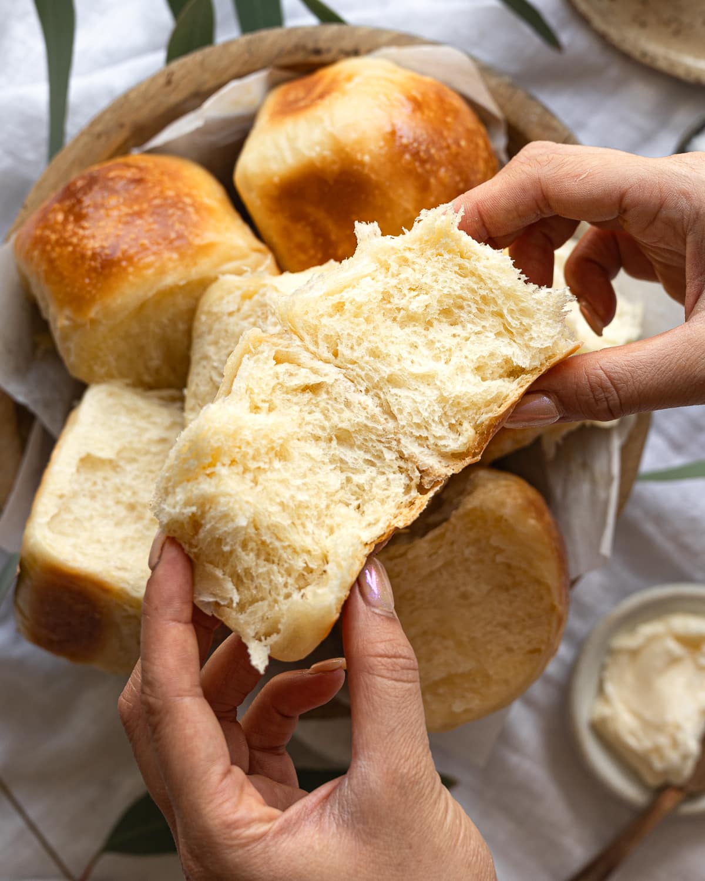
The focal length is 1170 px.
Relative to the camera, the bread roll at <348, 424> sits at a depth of 31 centimetres.
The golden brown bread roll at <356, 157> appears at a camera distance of 38 centimetres.
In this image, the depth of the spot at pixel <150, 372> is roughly 40 centimetres.
